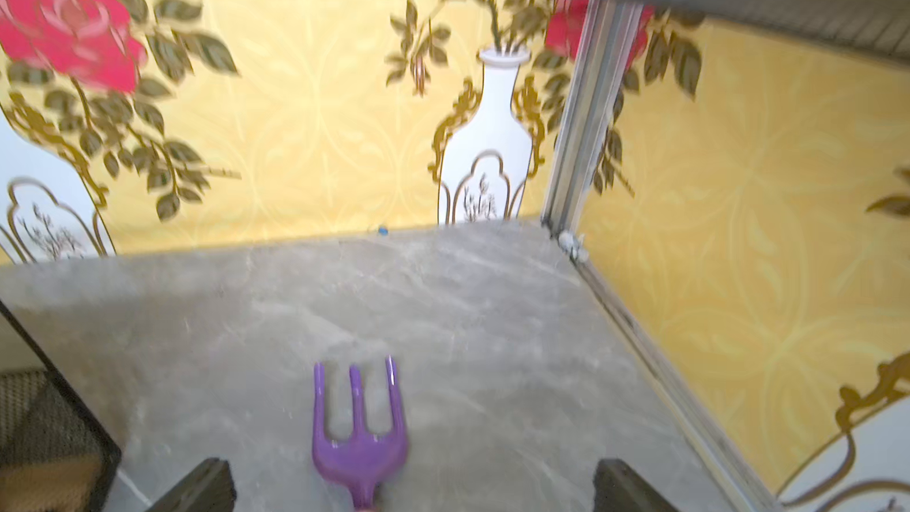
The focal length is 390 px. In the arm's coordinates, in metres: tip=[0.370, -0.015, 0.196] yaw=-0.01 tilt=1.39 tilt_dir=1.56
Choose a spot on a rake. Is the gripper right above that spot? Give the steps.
Rake: at (361, 437)
Going straight down, the gripper lands: below the picture
Offset right in the picture ~ -0.033 m
Offset up in the picture ~ 0.118 m
Picture right, in the arm's axes = (cos(yaw), sin(yaw)) = (cos(-0.01), sin(-0.01)) = (1.000, -0.010)
Picture up, in the arm's axes = (-sin(yaw), cos(yaw)) = (0.010, 1.000)
Move = offset right * picture right + offset up * picture up = -0.033 * (1.000, -0.010) + 0.118 * (0.010, 1.000) = (-0.032, 0.118) m
Target = tip + move = (0.370, -0.015) + (-0.032, 0.118) = (0.338, 0.103) m
Distance to move = sqrt((-0.032)**2 + 0.118**2) = 0.122 m
Lined up (within 0.02 m)? 0.122 >= 0.02, so no
